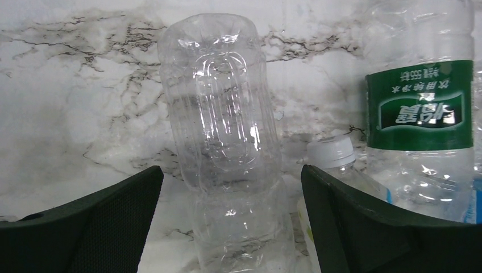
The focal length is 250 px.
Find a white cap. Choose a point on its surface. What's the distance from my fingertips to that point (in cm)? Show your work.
Where the fingertips would meet: pixel (231, 170), depth ≈ 14.9 cm
White cap: pixel (330, 150), depth ≈ 15.9 cm
Ahead = object depth - fingertip depth = 15.9 - 14.9 = 1.0 cm
Right of the fingertips ≈ 6.4 cm
Down from the fingertips ≈ -1.1 cm
Distance = sqrt(ahead^2 + right^2 + down^2) = sqrt(1.0^2 + 6.4^2 + (-1.1)^2) = 6.6 cm
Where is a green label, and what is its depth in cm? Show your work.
Position in the image: (419, 94)
Edge pixels: (419, 65), (420, 150)
Apparent span = sqrt((420 - 419)^2 + (150 - 65)^2) = 85 px
True span ≈ 5.4 cm
Distance = focal length * true span / apparent span = 250 * 5.4 / 85 = 15.9 cm
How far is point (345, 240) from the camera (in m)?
0.09
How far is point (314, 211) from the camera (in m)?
0.13
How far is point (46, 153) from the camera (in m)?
0.17
